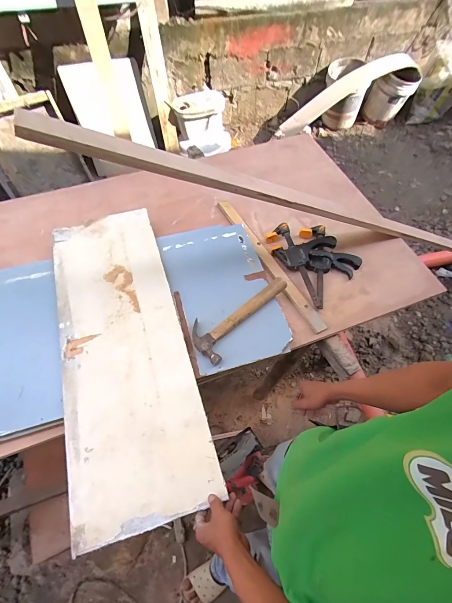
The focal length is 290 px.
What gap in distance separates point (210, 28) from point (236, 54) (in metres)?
0.208

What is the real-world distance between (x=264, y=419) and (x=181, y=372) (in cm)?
72.2

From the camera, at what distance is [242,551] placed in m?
0.397

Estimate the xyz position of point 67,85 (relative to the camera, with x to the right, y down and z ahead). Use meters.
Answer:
(-0.877, -1.177, 1.808)

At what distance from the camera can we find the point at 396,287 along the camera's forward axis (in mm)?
875

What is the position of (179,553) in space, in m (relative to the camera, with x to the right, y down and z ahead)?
(-0.177, 0.958, 0.968)

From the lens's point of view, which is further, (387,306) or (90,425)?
(387,306)

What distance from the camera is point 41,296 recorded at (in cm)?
82.5

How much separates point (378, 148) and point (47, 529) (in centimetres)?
279.5

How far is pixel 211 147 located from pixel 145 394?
6.710 feet

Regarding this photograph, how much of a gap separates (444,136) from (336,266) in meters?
2.009

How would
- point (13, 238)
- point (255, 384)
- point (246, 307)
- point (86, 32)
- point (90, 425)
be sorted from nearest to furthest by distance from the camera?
1. point (90, 425)
2. point (246, 307)
3. point (13, 238)
4. point (255, 384)
5. point (86, 32)

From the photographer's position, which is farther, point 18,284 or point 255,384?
point 255,384

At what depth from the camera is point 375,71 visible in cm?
196.9

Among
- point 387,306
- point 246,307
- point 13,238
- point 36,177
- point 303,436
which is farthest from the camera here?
point 36,177

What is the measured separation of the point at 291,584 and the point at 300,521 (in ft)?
0.236

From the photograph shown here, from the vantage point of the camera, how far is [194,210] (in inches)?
43.22

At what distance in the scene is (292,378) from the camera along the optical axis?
1.333m

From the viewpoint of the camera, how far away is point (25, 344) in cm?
75.3

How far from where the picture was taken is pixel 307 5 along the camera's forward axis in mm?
2071

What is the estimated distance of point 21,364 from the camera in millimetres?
722

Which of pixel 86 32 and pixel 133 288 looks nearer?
pixel 133 288

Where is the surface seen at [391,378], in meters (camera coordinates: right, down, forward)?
(0.266, 0.127, 0.436)
